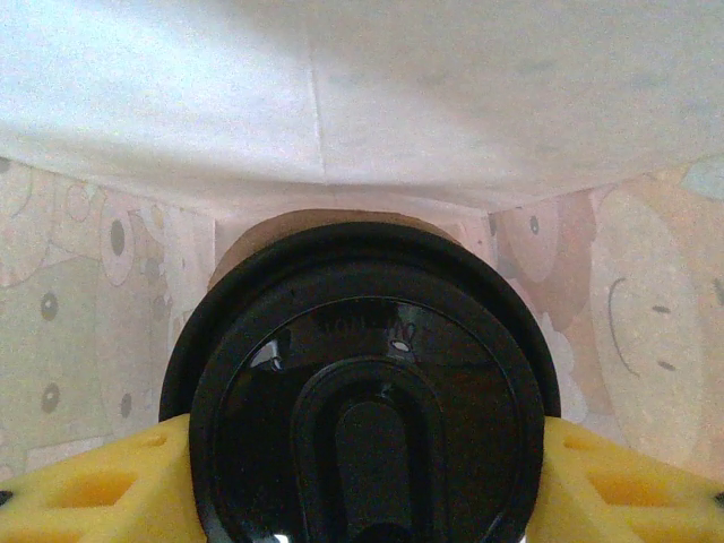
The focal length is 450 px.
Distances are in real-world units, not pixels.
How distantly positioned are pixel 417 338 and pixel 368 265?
1.5 cm

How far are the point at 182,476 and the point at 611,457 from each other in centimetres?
7.0

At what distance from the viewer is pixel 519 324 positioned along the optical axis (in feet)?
0.29

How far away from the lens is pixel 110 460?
0.07 m

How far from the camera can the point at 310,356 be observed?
3.00 inches

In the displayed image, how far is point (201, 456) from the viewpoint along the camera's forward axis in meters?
0.08

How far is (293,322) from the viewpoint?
7.6cm

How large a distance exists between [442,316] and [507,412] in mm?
21

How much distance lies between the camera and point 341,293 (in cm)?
7.6

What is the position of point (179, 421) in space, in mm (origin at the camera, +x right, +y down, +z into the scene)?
(-35, 28, 85)

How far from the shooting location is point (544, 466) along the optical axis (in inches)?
2.80

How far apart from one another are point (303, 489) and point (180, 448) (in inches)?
0.89

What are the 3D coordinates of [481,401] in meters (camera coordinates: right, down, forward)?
(0.021, 0.022, 0.078)

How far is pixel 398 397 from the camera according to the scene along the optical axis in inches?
2.94
